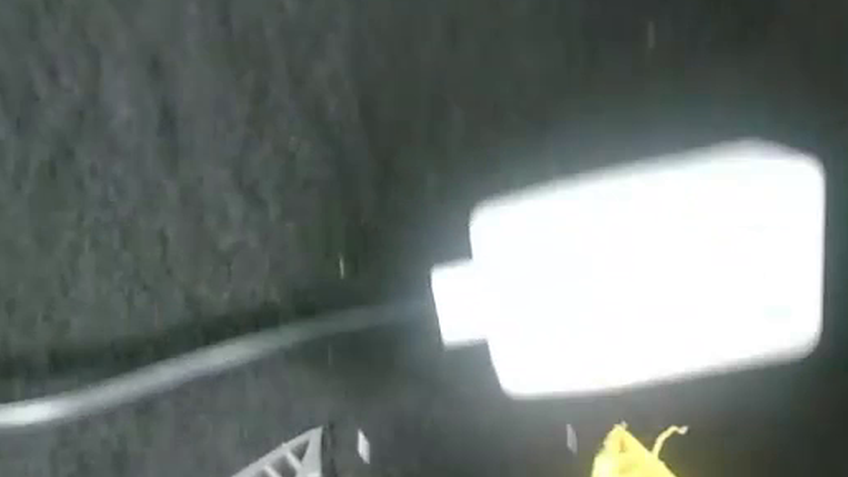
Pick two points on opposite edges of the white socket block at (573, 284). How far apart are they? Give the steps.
Real size: about 6.2 cm
Opposite edges: (436, 309), (824, 240)
Size in the image = sqrt((824 - 436)^2 + (309 - 240)^2) = 394 px
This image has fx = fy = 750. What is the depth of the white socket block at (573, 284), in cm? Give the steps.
Distance = focal length * real size / size in the image = 750 * 6.2 / 394 = 11.8 cm
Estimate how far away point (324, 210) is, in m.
0.133
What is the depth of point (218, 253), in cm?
13.5
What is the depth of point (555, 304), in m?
0.121
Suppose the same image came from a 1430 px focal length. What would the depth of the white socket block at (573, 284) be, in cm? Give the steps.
Distance = focal length * real size / size in the image = 1430 * 6.2 / 394 = 22.5 cm
